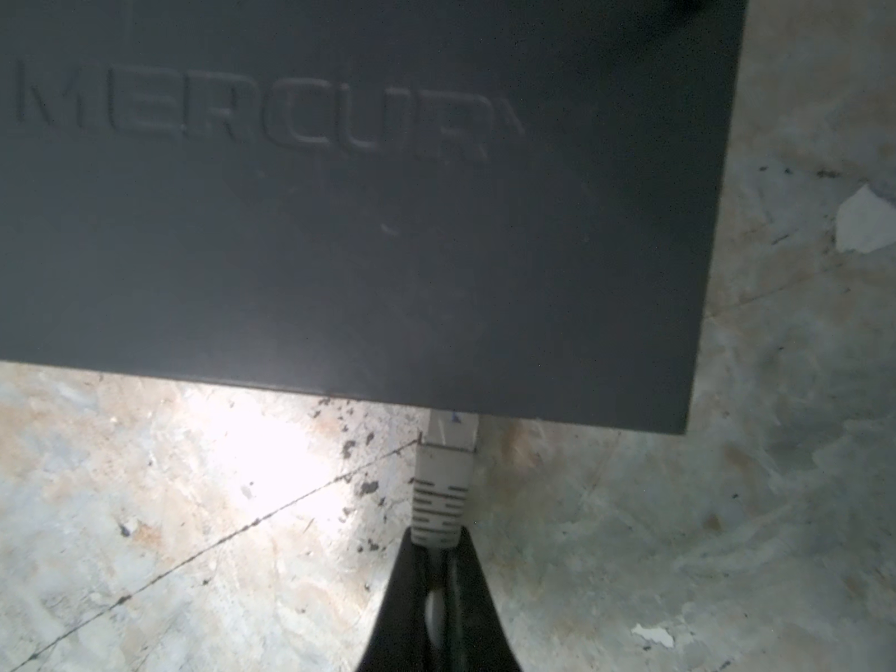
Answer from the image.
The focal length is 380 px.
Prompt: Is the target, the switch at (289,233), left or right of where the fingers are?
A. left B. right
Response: A. left

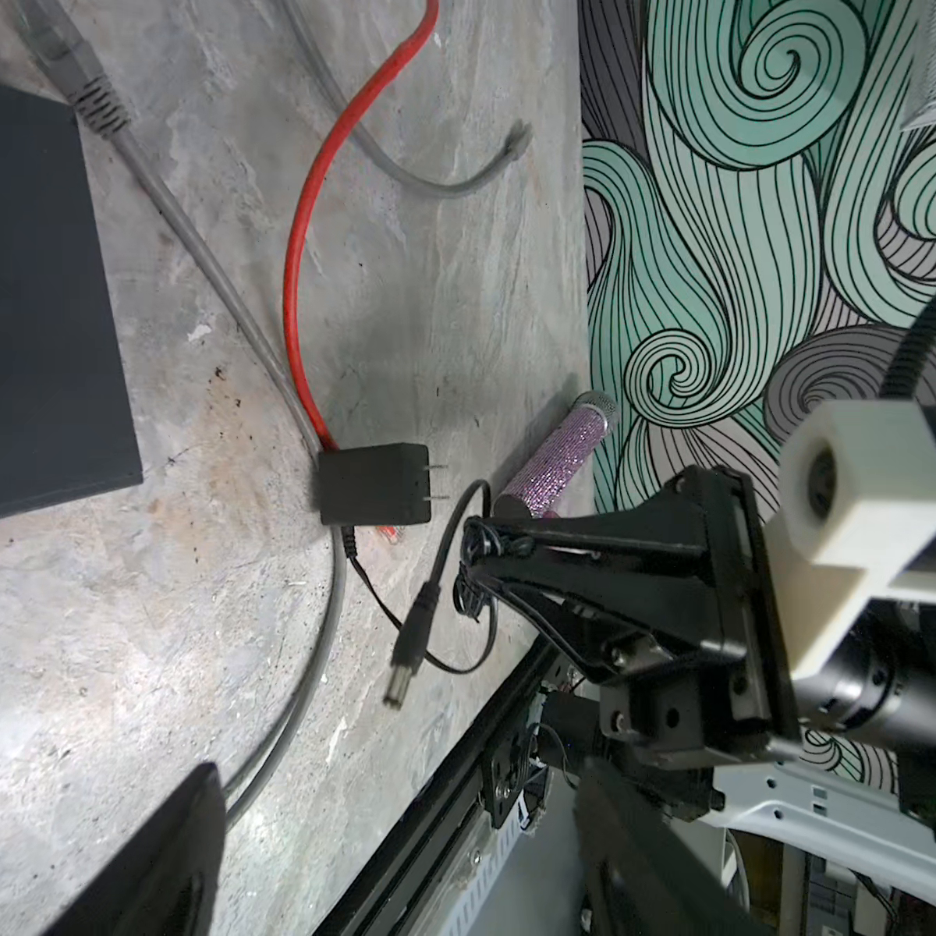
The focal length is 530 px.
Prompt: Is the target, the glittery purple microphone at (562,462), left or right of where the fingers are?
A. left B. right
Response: B. right

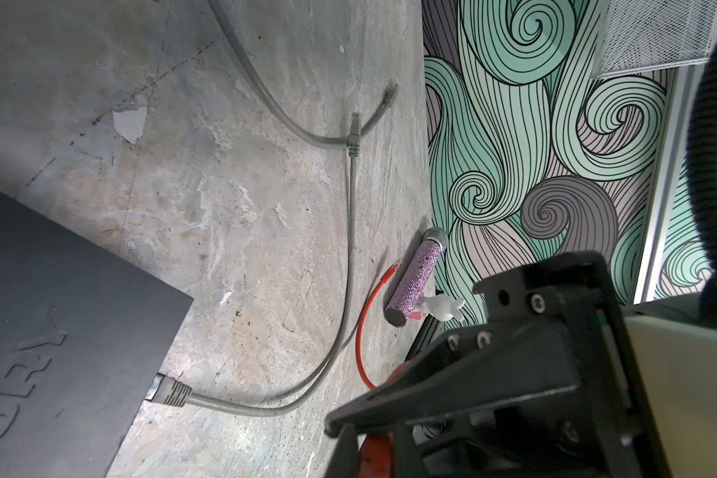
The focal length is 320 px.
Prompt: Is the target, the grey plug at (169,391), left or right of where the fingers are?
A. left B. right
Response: A. left

